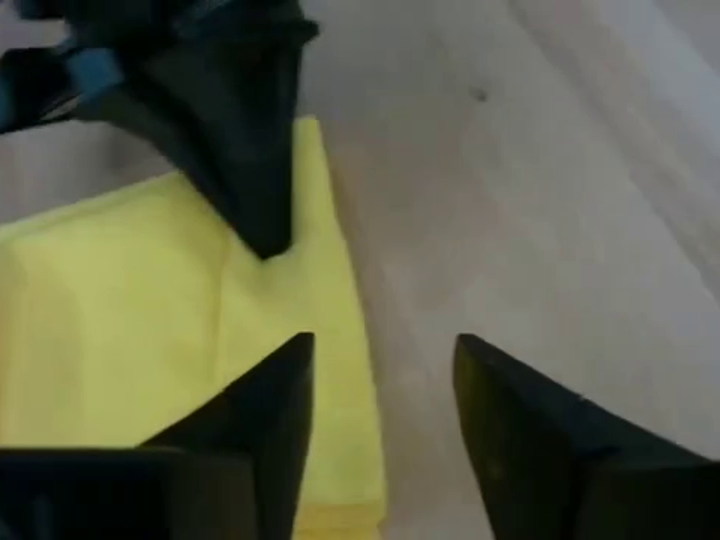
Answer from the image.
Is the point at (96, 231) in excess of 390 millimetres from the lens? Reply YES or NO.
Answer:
NO
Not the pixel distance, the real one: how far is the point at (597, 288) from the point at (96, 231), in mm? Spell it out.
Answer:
one hundred ninety-eight millimetres
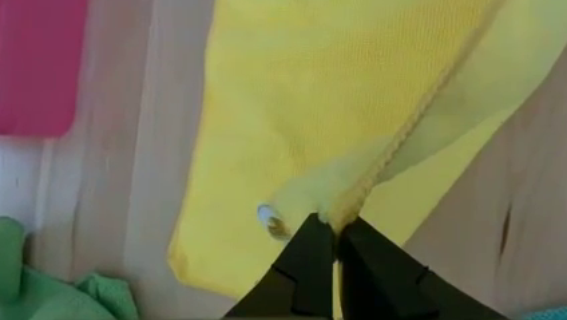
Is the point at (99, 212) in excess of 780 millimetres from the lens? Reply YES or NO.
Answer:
NO
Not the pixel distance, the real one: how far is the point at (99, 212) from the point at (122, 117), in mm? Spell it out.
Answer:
seventy-one millimetres
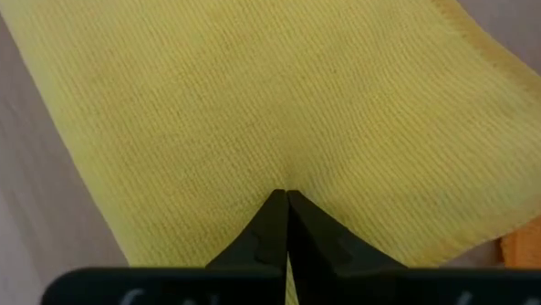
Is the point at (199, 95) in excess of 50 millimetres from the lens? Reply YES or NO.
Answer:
YES
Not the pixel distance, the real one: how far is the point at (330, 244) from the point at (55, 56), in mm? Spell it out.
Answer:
one hundred eighteen millimetres
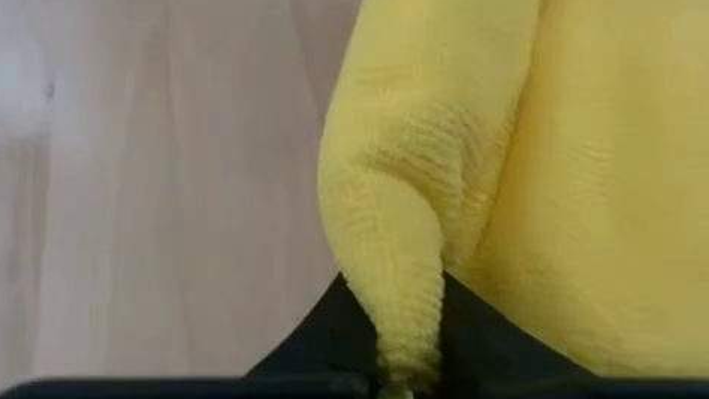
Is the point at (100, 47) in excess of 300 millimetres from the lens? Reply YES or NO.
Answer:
NO
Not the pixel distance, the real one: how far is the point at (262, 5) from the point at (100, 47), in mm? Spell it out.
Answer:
sixty millimetres
